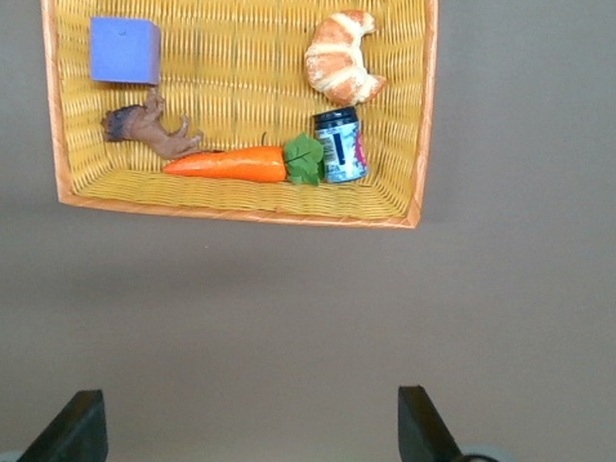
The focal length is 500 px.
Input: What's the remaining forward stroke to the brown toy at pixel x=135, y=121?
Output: Approximately 40.0 cm
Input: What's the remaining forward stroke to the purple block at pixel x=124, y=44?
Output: Approximately 36.2 cm
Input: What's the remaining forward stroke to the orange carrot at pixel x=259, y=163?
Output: Approximately 39.9 cm
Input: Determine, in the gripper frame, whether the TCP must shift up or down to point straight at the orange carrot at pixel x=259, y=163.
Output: Up
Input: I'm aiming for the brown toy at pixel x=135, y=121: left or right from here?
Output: Left
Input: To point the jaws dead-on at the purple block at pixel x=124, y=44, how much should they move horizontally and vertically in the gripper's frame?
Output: Left 14.9 cm / up 18.9 cm
